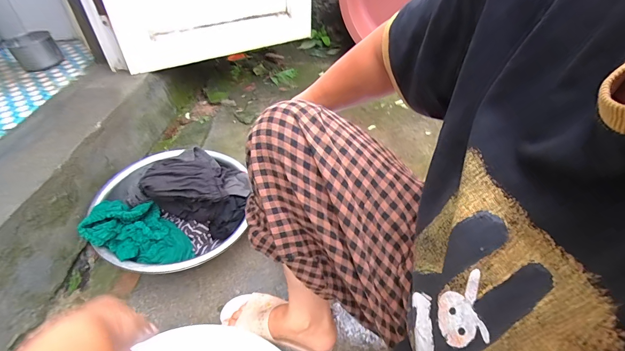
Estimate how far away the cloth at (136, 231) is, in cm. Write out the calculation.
Opposite edges: (78, 231), (188, 237)
Actual size ≈ 25.1 cm
Apparent size = √((188 - 78)² + (237 - 231)²) = 110 px
Focal length ≈ 320 px
Depth = focal length · actual size / apparent size = 320 · 25.1 / 110 = 73.0 cm
